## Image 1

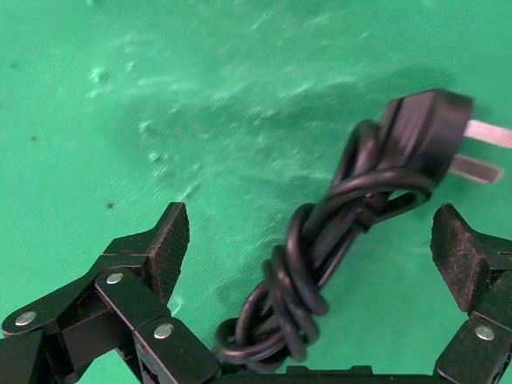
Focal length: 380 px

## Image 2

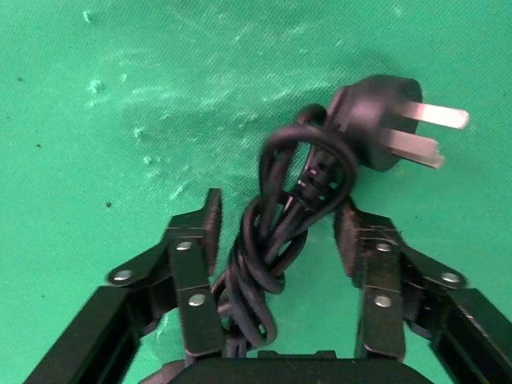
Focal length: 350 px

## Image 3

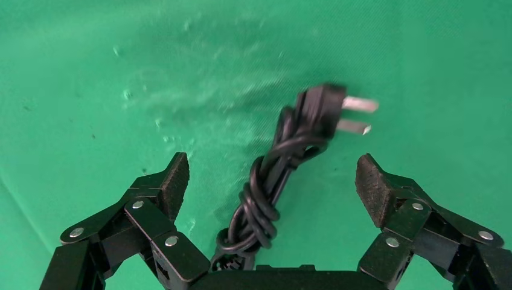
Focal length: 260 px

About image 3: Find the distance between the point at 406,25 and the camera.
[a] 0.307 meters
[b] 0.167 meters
[b]
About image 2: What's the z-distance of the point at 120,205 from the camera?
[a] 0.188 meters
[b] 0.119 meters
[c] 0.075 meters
[a]
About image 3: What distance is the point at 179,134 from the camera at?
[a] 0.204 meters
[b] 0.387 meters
[a]
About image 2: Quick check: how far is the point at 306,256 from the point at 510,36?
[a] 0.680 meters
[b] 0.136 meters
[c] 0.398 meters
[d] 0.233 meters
[b]
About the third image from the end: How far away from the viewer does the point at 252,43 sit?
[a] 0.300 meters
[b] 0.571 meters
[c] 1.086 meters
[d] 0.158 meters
[d]
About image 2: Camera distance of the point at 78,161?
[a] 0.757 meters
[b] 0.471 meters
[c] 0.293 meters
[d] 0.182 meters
[d]
